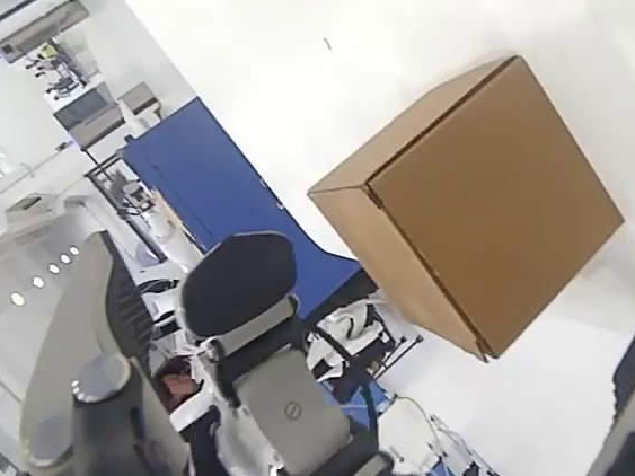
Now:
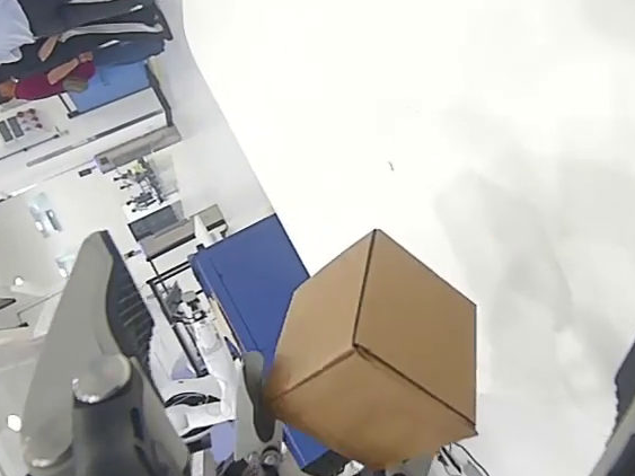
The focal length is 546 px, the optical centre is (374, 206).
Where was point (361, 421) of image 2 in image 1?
moved
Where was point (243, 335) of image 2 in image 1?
[192, 222]
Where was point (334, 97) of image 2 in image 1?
out of view
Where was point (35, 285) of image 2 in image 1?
out of view
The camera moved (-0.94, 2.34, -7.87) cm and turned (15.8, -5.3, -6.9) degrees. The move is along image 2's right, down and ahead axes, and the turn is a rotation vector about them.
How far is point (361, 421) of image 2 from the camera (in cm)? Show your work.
Same point in image 1: it moved, so can't triangulate
Estimated depth ≈ 27.6 cm
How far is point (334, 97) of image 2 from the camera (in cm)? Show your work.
Same point in image 1: out of view, so can't triangulate
Estimated depth ≈ 46.0 cm
